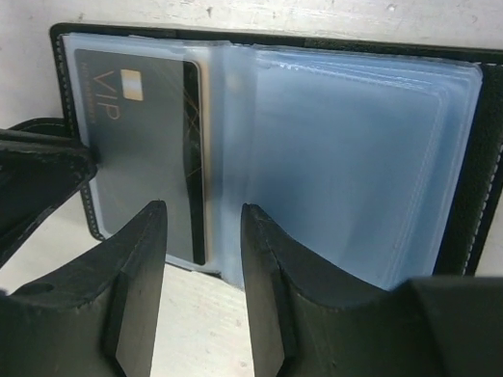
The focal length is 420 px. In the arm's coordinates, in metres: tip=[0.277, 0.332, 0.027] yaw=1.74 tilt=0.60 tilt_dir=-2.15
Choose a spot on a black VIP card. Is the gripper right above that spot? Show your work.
Black VIP card: pixel (138, 89)
Where the gripper would land: (214, 196)
Error right in the image ≈ -0.030 m
Error up in the image ≈ 0.038 m
Image right, in the arm's axes = (cos(yaw), sin(yaw)) = (cos(1.74), sin(1.74)) = (-0.168, 0.986)
Image up, in the arm's axes = (-sin(yaw), cos(yaw)) = (-0.986, -0.168)
Move = error right · image right + error up · image up = -0.030 · (-0.168, 0.986) + 0.038 · (-0.986, -0.168) = (-0.032, -0.036) m
Goal = tip + move = (0.277, 0.332) + (-0.032, -0.036) = (0.245, 0.296) m
Length of the move = √((-0.032)² + (-0.036)²) = 0.048 m
Lined up (within 0.02 m)? 0.048 ≥ 0.02, so no
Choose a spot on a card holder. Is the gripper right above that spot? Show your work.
Card holder: pixel (340, 142)
Where the gripper would land: (214, 196)
Error right in the image ≈ 0.042 m
Error up in the image ≈ 0.033 m
Image right, in the arm's axes = (cos(yaw), sin(yaw)) = (cos(1.74), sin(1.74)) = (-0.168, 0.986)
Image up, in the arm's axes = (-sin(yaw), cos(yaw)) = (-0.986, -0.168)
Move = error right · image right + error up · image up = 0.042 · (-0.168, 0.986) + 0.033 · (-0.986, -0.168) = (-0.040, 0.036) m
Goal = tip + move = (0.277, 0.332) + (-0.040, 0.036) = (0.237, 0.368) m
Length of the move = √((-0.040)² + 0.036²) = 0.054 m
Lined up (within 0.02 m)? 0.054 ≥ 0.02, so no
